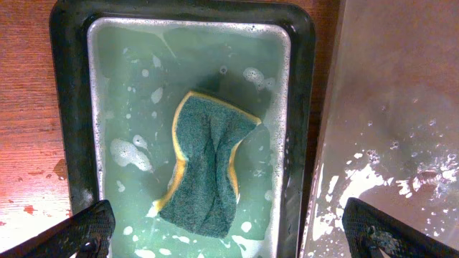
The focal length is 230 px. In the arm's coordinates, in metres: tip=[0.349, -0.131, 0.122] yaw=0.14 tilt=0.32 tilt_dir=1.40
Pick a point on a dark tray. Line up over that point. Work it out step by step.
Dark tray: pixel (74, 13)
Where the gripper would land: (218, 151)
Offset right in the picture: about -0.105 m
Offset up in the picture: about 0.105 m
Picture right, in the arm's axes = (cos(yaw), sin(yaw)) = (cos(0.14), sin(0.14)) = (0.990, 0.140)
Picture up, in the arm's axes = (-sin(yaw), cos(yaw)) = (-0.140, 0.990)
Move = offset right * picture right + offset up * picture up = -0.105 * (0.990, 0.140) + 0.105 * (-0.140, 0.990) = (-0.119, 0.089) m
Target = tip + move = (0.349, -0.131) + (-0.119, 0.089) = (0.230, -0.042) m
Length of the move = sqrt((-0.119)^2 + 0.089^2) = 0.149 m
Lined up to begin with (within 0.02 m)? 0.149 >= 0.02, so no
